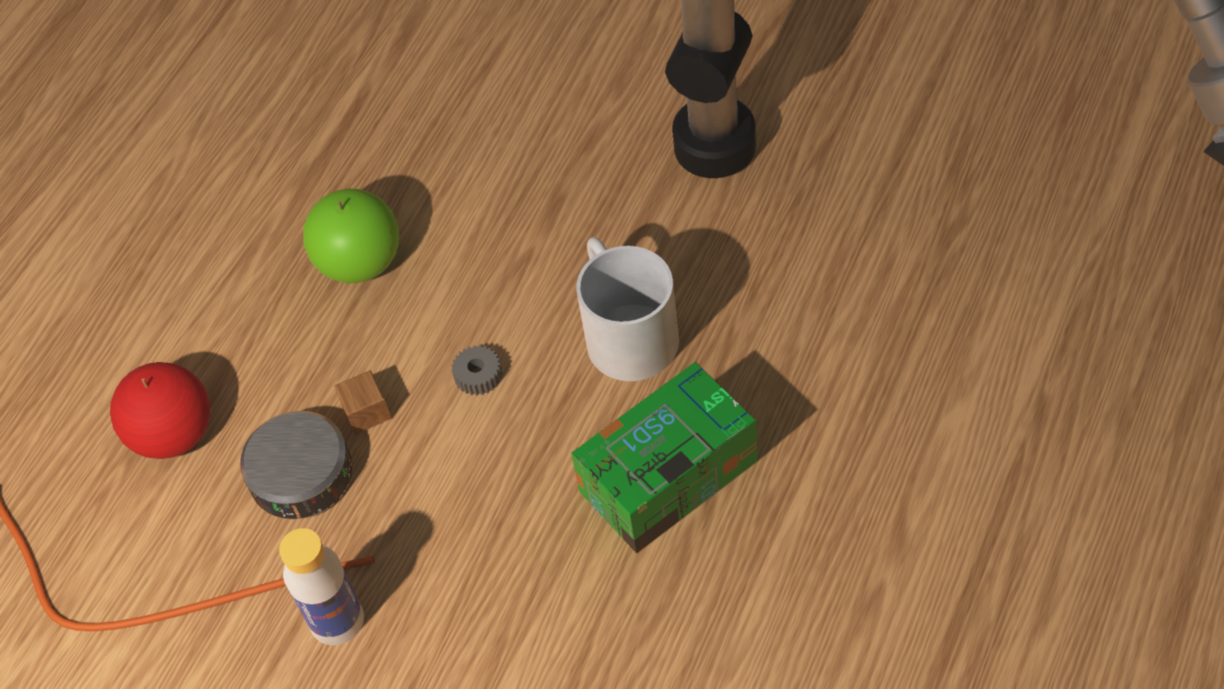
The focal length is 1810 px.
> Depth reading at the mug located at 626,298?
1.52m
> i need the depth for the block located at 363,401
1.46m
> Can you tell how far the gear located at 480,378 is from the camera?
1.49m
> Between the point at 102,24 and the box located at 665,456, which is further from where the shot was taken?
the point at 102,24
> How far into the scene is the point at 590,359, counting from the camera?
1.51m
